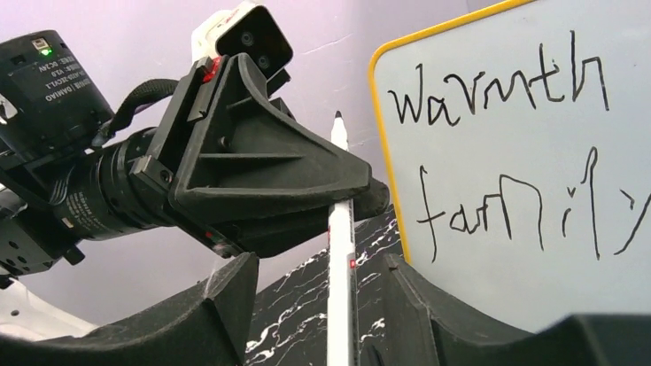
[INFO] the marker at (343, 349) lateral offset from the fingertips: Right 0.009 m.
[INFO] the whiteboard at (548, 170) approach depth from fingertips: 0.123 m.
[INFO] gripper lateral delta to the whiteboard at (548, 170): Right 0.166 m.
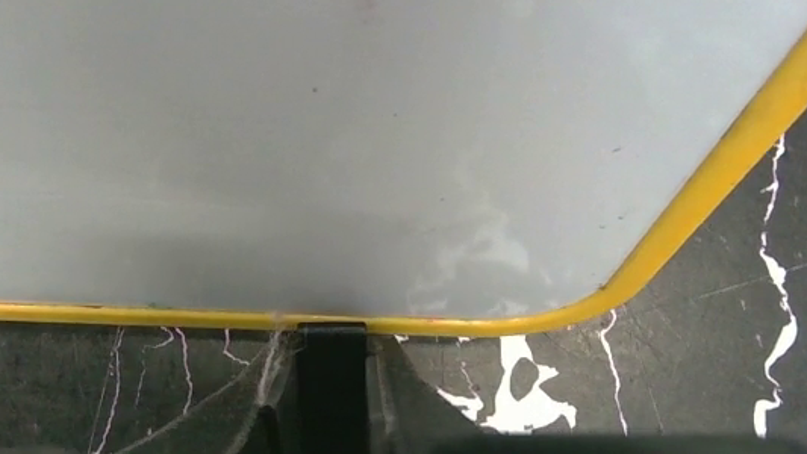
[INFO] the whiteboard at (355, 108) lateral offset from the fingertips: Right 0.006 m.
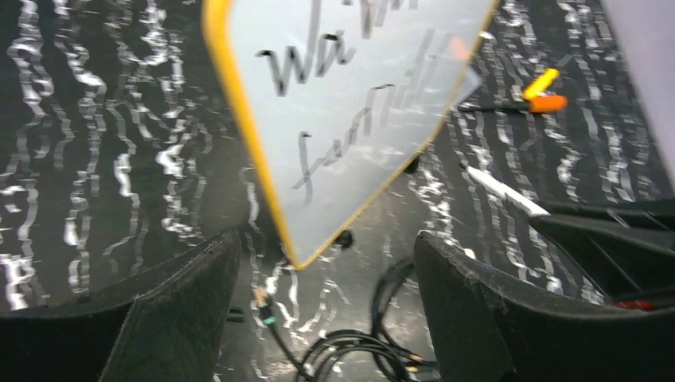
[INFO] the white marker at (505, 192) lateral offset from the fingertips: Right 0.135 m.
